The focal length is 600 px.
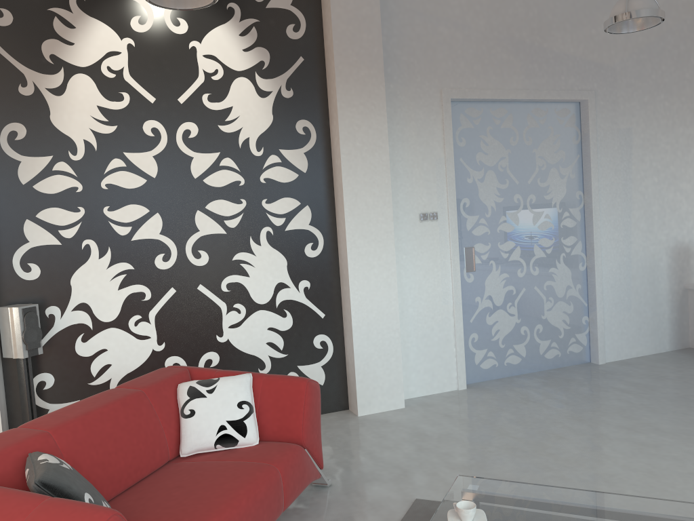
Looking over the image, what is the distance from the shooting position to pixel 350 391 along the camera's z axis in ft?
15.6

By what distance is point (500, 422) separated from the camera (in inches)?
170

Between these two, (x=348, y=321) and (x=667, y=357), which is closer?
(x=348, y=321)

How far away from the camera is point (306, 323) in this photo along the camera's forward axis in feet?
15.4

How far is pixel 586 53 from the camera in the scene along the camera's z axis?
18.1 feet

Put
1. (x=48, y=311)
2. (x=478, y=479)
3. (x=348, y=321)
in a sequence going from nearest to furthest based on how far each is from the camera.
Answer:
(x=478, y=479)
(x=48, y=311)
(x=348, y=321)

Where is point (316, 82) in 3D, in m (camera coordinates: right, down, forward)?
(-0.24, -1.37, 4.64)

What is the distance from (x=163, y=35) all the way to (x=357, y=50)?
1402mm

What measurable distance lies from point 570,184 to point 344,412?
9.77 feet

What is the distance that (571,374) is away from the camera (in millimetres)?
5419

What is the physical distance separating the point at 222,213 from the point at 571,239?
10.7 ft

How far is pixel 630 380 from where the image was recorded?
511 centimetres

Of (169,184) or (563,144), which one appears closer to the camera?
(169,184)

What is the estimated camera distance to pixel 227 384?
3.19 meters

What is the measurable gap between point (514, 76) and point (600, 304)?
2.26 metres

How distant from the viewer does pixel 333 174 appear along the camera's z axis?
4.71 meters

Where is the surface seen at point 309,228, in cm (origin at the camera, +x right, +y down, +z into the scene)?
(-29, -24, 466)

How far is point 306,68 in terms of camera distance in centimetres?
461

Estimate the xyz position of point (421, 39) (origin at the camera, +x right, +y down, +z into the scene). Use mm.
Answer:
(609, -1815, 4930)

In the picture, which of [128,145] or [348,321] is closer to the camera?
[128,145]

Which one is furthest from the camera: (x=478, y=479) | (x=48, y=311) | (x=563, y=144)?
(x=563, y=144)

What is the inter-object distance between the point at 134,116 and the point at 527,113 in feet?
11.0

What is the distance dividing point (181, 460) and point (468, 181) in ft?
11.0
